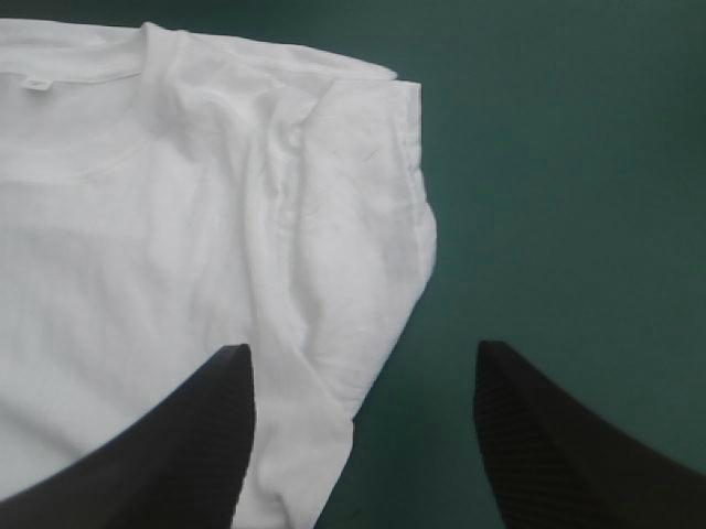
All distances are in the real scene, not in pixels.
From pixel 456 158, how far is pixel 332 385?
0.157 meters

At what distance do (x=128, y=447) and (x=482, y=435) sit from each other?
0.071m

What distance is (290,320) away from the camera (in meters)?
0.319

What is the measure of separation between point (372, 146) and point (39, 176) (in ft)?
0.691

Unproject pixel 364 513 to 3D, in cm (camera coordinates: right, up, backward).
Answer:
(0.7, -14.6, -29.3)

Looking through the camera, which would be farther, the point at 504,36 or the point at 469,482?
the point at 504,36

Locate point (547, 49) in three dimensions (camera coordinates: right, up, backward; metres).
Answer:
(0.128, 0.124, -0.358)

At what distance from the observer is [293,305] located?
0.322 metres

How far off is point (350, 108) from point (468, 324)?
0.507ft

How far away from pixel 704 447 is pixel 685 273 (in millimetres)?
95

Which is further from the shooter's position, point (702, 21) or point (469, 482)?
point (702, 21)

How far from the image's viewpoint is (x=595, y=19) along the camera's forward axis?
36.2 cm

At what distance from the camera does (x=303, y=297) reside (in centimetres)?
32.0

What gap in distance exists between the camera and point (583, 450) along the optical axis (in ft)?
0.251

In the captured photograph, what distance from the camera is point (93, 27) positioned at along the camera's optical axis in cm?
37.8

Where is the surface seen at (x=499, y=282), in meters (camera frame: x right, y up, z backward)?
(0.087, -0.026, -0.321)

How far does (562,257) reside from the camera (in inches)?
12.72

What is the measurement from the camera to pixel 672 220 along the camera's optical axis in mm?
326

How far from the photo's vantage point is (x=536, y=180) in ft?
1.102

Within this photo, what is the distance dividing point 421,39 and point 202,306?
22.4 cm
